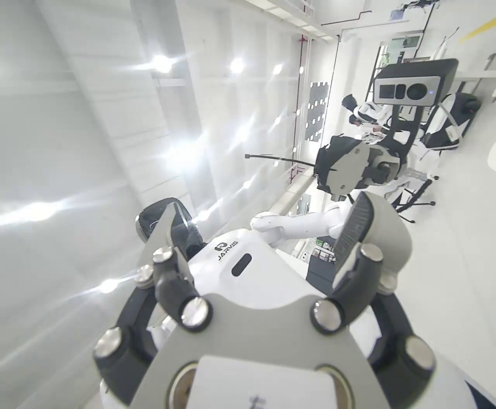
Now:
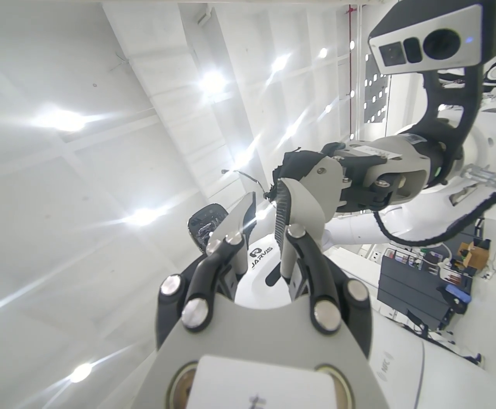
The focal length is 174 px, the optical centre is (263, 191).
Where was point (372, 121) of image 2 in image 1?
[310, 139]
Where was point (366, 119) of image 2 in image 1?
[307, 137]
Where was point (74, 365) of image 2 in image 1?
out of view
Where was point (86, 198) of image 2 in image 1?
out of view
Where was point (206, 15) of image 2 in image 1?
out of view
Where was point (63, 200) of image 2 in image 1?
out of view
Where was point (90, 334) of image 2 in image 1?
out of view
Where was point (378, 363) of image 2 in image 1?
hidden
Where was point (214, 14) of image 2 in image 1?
out of view
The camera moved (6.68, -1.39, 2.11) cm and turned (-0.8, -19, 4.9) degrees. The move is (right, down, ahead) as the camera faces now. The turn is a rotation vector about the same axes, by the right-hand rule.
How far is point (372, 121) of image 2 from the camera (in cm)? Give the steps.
In image 1: (310, 139)
Lens distortion: small
Without the rotation = (310, 139) rotated by (0.8, 19, -4.9) degrees = (375, 120)
Disparity in x = 375 - 372 = 3 px, too small to triangulate
Estimated depth: about 595.4 cm
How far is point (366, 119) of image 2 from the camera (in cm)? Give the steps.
In image 1: (307, 137)
Lens distortion: small
Without the rotation = (307, 137) rotated by (0.8, 19, -4.9) degrees = (371, 119)
Disparity in x = 371 - 366 = 5 px, too small to triangulate
Estimated depth: about 595.7 cm
